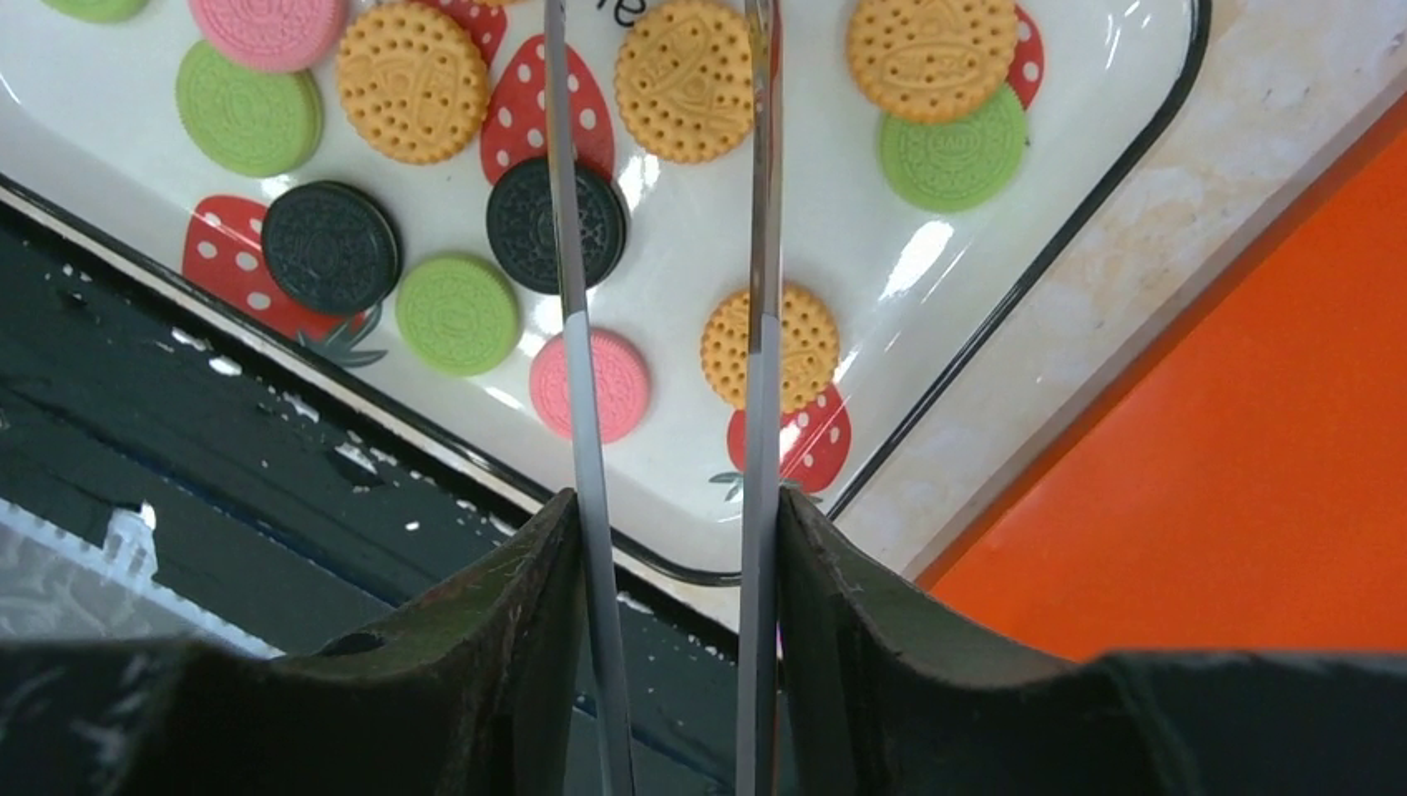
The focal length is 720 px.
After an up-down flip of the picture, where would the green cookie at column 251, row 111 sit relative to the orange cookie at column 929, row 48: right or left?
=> Left.
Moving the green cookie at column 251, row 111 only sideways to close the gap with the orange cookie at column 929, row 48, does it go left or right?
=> Right.
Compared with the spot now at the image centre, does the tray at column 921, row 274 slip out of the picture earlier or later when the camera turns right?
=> Later.
